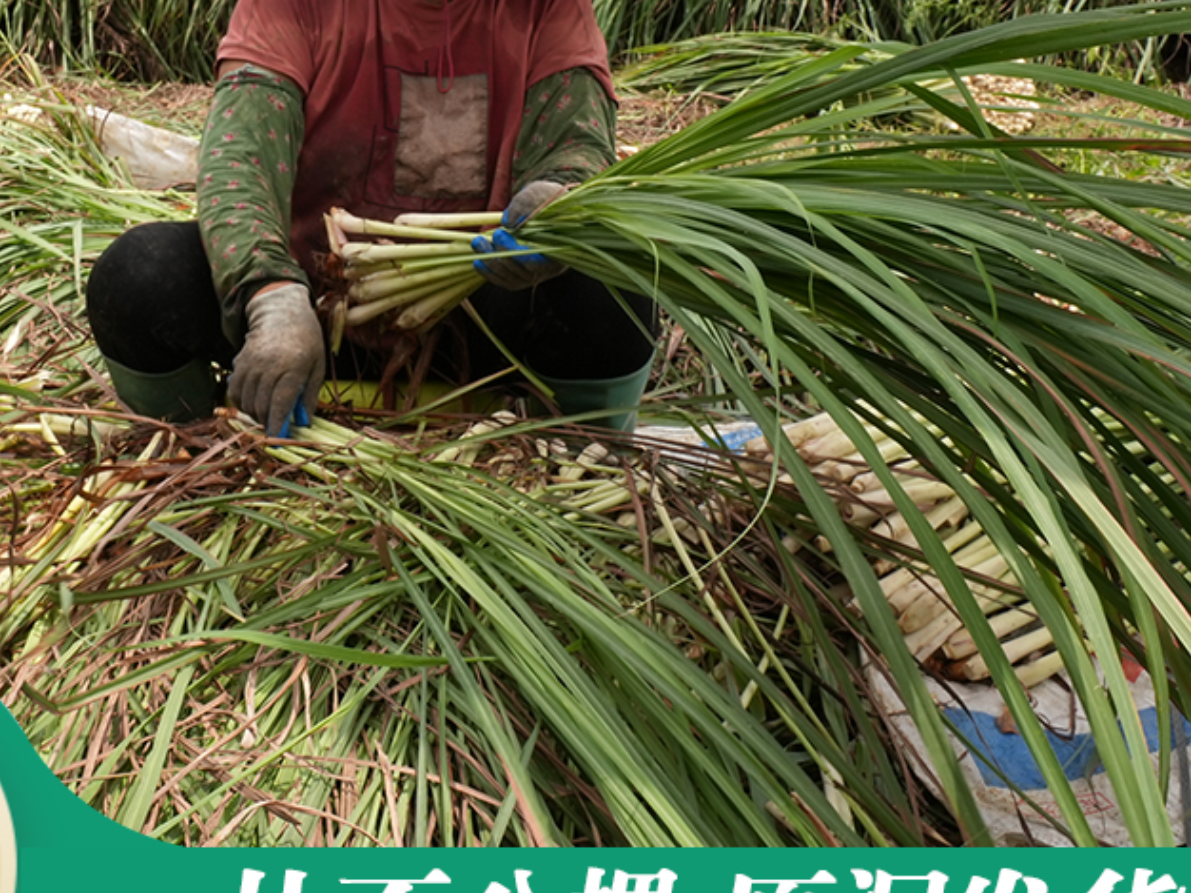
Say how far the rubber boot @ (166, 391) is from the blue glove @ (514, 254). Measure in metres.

0.548 m

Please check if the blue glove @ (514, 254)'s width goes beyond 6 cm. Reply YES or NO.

YES

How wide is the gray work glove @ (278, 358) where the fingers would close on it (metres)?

0.100 m

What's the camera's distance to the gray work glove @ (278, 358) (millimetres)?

2533 mm

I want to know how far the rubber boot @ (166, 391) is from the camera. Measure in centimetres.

281.4 cm

